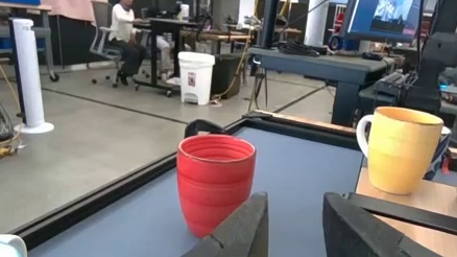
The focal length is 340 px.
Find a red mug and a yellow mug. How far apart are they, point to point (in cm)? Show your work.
Red mug: at (215, 166), depth: about 35.3 cm
Yellow mug: at (405, 130), depth: about 41.6 cm
Offset across the image: about 22.9 cm
Depth offset = 41.6 - 35.3 = 6.3 cm
Straight-line distance = sqrt(offset across the image^2 + depth offset^2) = sqrt(22.9^2 + 6.3^2) = 23.8 cm
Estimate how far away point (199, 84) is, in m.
3.585
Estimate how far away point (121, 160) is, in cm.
226.3
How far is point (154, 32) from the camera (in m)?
3.644
